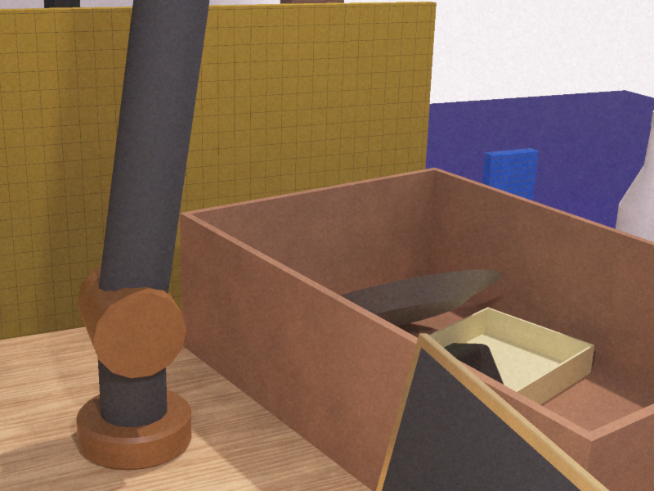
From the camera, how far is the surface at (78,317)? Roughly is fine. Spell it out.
one hundred fifty-seven centimetres

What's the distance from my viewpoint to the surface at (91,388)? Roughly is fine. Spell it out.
one hundred eight centimetres

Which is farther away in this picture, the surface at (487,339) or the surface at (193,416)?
the surface at (487,339)

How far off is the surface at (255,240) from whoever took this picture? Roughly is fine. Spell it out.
one hundred nineteen centimetres

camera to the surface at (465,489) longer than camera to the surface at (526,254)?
no

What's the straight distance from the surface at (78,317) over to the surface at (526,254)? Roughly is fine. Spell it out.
seventy-five centimetres

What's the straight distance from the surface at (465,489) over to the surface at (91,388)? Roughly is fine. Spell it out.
fifty-two centimetres

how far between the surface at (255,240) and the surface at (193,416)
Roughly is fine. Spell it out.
twenty-six centimetres

